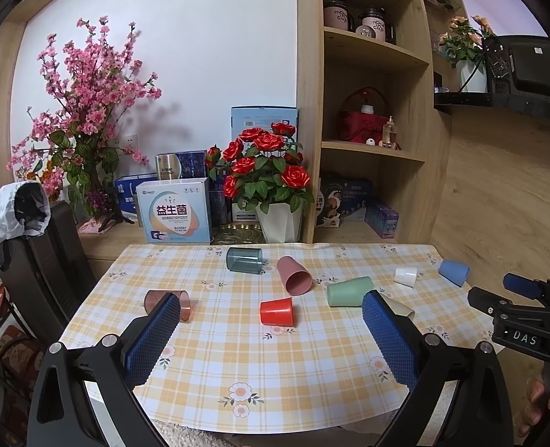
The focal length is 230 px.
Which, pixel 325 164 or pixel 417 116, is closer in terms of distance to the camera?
pixel 417 116

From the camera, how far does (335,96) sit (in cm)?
85.9

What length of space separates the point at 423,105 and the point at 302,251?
0.706m

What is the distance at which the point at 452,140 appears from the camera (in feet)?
2.027

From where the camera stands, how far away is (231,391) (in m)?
0.304

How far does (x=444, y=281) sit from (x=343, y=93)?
85.7cm

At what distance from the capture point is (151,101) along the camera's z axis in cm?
84.1

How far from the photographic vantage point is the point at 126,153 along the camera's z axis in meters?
0.849

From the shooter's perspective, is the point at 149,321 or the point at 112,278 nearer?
the point at 149,321

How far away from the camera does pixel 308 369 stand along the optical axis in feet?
1.162

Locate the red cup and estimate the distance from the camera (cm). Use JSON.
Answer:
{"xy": [277, 311], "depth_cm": 43.4}

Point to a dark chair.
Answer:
[48,248]

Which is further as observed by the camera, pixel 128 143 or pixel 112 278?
pixel 128 143

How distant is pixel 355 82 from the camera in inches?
32.73

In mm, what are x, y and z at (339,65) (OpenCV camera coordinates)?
(295, -708, 799)

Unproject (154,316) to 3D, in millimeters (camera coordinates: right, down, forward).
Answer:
(-53, 41, 84)

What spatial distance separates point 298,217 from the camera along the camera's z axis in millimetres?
756

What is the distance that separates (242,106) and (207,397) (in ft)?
3.102

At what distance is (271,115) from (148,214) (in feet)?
2.048
